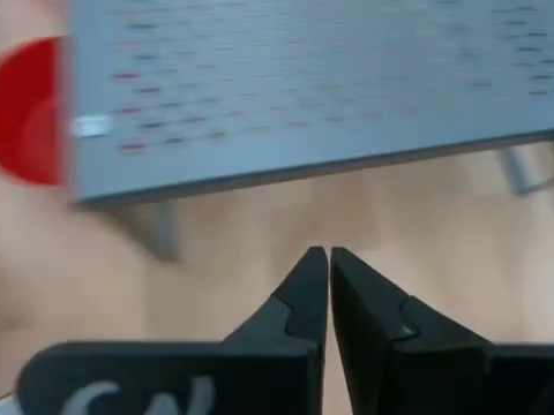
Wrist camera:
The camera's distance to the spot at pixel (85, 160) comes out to 15.3 cm.
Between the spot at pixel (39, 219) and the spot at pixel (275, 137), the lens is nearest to the spot at pixel (275, 137).
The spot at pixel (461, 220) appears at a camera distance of 32.0 cm.
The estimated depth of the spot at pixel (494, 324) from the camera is 28.8 cm.
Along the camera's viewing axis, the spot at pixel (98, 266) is 27.2 cm out.
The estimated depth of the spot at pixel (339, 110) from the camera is 17.1 cm.
